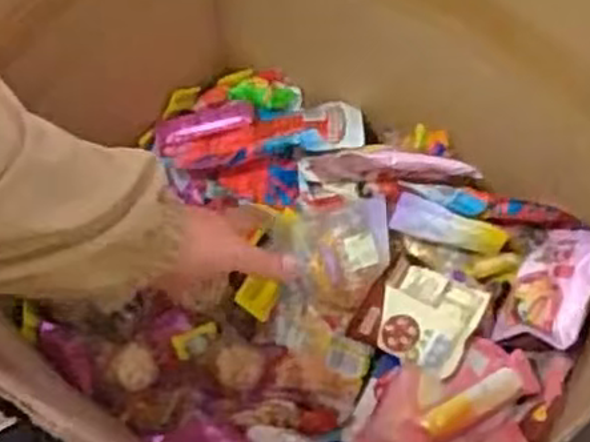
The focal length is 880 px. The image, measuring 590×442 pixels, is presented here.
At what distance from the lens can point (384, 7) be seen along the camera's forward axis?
2.521 feet

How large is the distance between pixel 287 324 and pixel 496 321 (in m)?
0.187

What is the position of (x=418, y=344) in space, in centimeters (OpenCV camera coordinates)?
(10.7, 10.4, 74.5)

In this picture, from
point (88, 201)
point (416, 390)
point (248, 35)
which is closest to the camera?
point (88, 201)

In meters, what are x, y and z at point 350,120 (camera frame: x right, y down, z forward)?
(0.056, -0.097, 0.837)

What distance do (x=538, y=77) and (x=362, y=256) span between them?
8.59 inches

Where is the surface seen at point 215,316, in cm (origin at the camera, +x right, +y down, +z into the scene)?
(-6.6, 8.2, 78.0)

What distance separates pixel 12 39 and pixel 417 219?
0.355 meters

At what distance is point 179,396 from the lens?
0.782 metres

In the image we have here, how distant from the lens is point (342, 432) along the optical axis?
0.770m

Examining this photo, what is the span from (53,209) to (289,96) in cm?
43.9

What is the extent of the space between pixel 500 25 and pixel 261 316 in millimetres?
317

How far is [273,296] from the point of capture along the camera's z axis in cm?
76.9

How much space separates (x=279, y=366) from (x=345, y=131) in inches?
8.67

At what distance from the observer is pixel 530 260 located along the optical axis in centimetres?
75.5

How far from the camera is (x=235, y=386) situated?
739mm

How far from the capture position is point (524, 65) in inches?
27.90

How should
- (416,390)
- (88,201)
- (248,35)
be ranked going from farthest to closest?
(248,35) → (416,390) → (88,201)

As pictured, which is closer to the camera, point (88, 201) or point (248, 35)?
point (88, 201)

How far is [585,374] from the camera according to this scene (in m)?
0.674

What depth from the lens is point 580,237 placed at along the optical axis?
716mm
